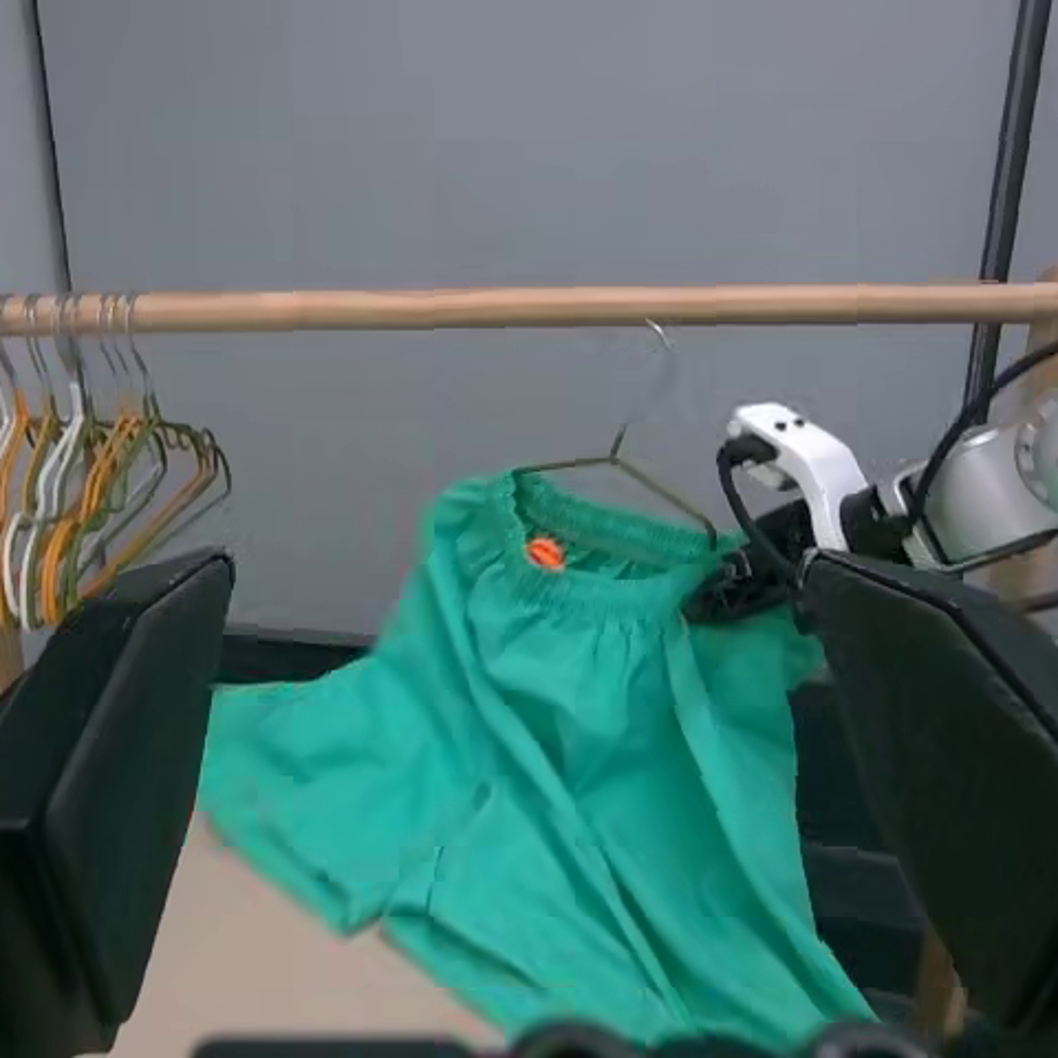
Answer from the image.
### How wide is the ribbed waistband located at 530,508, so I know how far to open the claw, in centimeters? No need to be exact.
The ribbed waistband located at 530,508: about 6 cm.

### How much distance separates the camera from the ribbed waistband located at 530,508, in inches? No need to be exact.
Looks like 21 in.

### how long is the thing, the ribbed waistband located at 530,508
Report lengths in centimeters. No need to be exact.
I'd guess 12 cm.

